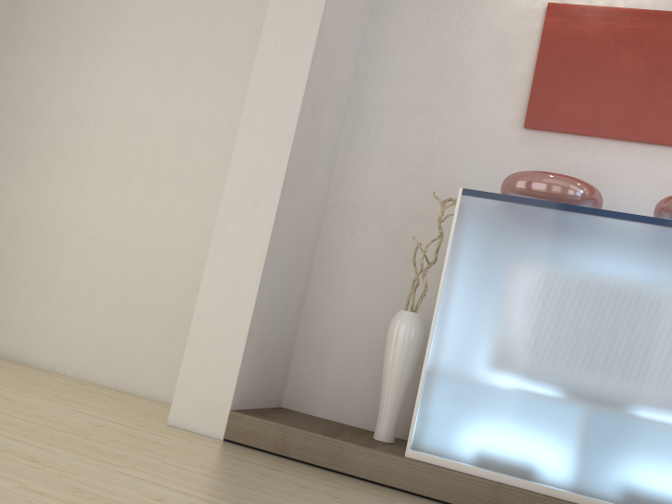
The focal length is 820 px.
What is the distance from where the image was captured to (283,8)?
15.5ft

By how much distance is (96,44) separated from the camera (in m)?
6.03

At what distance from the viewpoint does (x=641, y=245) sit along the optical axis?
12.9ft

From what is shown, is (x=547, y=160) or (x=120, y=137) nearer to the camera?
(x=547, y=160)

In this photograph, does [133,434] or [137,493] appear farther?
[133,434]

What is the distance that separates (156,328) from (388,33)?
8.09ft

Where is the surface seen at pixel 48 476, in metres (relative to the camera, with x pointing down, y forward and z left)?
(0.78, 2.93, 1.00)

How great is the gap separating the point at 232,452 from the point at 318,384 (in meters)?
1.01

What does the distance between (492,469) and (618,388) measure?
712mm

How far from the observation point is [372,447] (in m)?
4.24

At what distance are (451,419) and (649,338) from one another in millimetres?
1020

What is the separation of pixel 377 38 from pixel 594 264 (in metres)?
2.19

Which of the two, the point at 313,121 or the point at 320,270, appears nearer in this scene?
the point at 313,121

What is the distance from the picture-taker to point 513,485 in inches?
155

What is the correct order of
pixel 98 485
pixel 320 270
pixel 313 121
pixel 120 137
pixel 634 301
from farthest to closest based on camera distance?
pixel 120 137 → pixel 320 270 → pixel 313 121 → pixel 634 301 → pixel 98 485

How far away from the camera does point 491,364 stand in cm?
407

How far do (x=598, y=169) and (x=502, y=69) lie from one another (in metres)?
0.86

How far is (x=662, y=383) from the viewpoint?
3804 mm

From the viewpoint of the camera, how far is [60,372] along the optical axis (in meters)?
5.69

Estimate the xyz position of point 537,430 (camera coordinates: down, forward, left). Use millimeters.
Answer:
(852, 3952, -962)

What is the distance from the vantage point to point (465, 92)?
504cm

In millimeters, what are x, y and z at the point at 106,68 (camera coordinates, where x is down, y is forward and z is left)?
(-1340, 5967, 1673)

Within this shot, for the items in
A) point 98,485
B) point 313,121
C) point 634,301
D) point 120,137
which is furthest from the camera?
point 120,137
